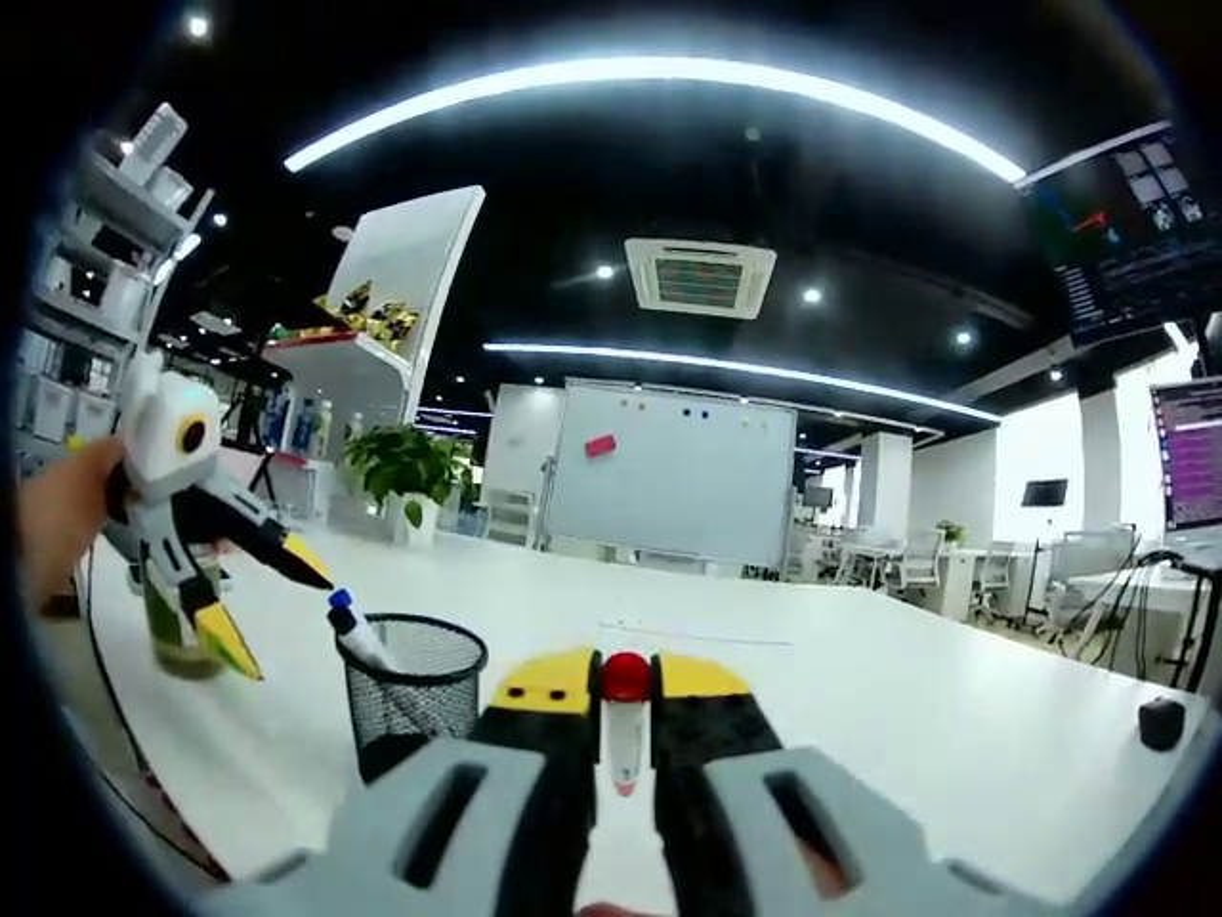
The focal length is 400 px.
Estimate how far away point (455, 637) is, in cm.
21.4
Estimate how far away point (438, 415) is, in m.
5.277
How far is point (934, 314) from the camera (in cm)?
283.3
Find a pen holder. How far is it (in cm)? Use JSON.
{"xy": [413, 705], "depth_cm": 14.2}
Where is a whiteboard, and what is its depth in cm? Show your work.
Pixel: (694, 478)
Endpoints: (559, 455), (789, 490)
Span in pixels = √((789 - 559)² + (490 - 455)²) = 233 px
Physical span ≈ 86.7 cm
Distance from the camera = focal length · physical span / span in pixels = 400 · 86.7 / 233 = 148.8 cm
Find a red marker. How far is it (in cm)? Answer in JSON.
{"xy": [625, 673], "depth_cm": 10.0}
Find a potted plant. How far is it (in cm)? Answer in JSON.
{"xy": [409, 469], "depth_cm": 86.6}
